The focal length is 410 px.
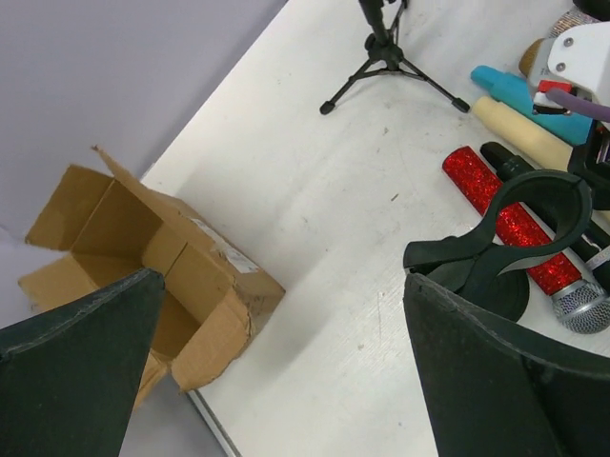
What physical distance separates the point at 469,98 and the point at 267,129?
285mm

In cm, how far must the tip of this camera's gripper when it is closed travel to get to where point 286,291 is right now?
42.8

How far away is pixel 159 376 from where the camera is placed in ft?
1.51

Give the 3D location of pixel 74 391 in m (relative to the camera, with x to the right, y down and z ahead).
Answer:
(-0.052, 0.037, 0.091)

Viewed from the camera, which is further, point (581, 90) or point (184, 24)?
point (184, 24)

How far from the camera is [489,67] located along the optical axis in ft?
1.63

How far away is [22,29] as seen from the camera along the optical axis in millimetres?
454

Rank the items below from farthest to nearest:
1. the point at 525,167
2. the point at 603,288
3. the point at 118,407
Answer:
the point at 525,167 → the point at 603,288 → the point at 118,407

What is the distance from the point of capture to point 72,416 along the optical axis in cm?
9.0

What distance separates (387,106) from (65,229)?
18.12 inches

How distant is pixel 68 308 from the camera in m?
0.10

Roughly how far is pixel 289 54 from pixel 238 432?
1.841 feet

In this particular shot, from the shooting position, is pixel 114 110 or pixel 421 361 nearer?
pixel 421 361

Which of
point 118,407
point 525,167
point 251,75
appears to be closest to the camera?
point 118,407

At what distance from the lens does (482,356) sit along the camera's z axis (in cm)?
8.6

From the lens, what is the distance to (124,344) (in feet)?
0.38

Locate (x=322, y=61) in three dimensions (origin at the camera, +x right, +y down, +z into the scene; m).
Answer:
(0.026, -0.247, 0.613)

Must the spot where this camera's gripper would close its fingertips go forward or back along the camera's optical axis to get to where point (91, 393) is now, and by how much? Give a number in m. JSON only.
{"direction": "back", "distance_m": 0.052}

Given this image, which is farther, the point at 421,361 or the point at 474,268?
the point at 474,268

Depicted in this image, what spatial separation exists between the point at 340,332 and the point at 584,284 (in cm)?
27.2

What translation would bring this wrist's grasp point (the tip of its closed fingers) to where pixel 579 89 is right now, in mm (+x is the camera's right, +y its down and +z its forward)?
(192, -112, 130)

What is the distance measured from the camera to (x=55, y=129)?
563 mm

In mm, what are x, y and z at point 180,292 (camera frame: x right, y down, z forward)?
(-194, 100, 635)

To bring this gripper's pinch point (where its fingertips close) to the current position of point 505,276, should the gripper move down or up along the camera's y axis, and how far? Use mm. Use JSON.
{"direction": "down", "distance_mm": 35}

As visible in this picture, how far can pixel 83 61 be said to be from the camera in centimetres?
52.6

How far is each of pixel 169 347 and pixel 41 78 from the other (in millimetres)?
371

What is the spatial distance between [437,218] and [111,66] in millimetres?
477
